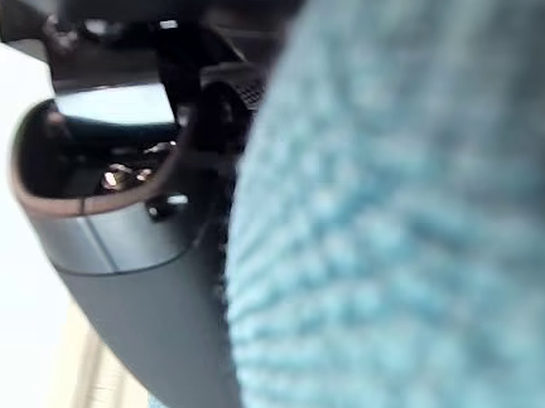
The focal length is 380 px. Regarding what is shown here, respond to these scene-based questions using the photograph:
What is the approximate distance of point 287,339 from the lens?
59 mm

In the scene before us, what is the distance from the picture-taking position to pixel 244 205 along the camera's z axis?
0.059 metres

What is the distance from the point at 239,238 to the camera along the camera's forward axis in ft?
0.198

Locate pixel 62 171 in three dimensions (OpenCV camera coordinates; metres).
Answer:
(-0.034, -0.005, 0.069)

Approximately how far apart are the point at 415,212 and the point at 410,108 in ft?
0.042

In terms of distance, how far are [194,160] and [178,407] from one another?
57mm

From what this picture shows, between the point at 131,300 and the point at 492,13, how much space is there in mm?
62

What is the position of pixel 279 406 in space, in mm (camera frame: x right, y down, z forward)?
(1, 33, 63)

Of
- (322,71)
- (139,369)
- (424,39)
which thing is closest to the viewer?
(424,39)

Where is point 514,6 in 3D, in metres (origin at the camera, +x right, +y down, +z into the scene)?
(0.019, -0.015, 0.028)

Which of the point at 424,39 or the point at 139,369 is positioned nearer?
the point at 424,39

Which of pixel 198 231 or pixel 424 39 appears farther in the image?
pixel 198 231

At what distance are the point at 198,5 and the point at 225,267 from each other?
38 millimetres

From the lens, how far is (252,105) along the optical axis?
69 millimetres

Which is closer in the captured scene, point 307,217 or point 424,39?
point 424,39

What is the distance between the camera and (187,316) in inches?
2.63

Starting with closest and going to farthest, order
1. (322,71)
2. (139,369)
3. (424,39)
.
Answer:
(424,39) → (322,71) → (139,369)

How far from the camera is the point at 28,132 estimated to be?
0.072 m

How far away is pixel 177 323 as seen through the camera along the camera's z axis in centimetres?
6.8

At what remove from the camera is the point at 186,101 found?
0.065 meters

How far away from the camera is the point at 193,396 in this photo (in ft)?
0.267
